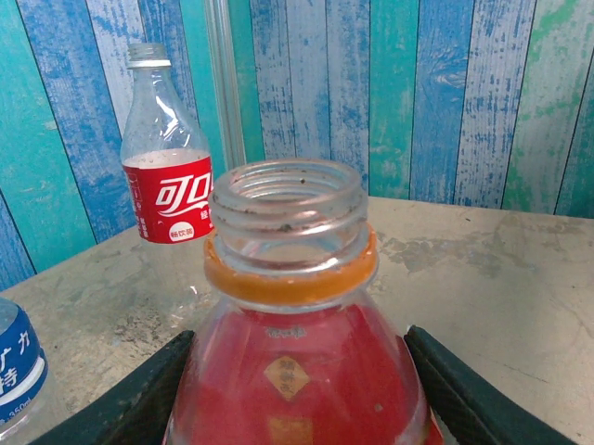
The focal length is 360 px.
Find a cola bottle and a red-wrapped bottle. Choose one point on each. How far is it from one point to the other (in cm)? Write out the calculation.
Cola bottle: pixel (165, 153), depth ~ 27.7 cm
Red-wrapped bottle: pixel (298, 362), depth ~ 6.0 cm
Gap across the image ~ 12.7 cm
Depth gap = 27.7 - 6.0 = 21.7 cm
Straight-line distance = sqrt(gap across the image**2 + depth gap**2) = sqrt(12.7**2 + 21.7**2) = 25.1 cm
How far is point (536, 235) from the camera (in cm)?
50.0
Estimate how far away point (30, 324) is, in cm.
20.7
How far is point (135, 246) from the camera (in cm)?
53.8
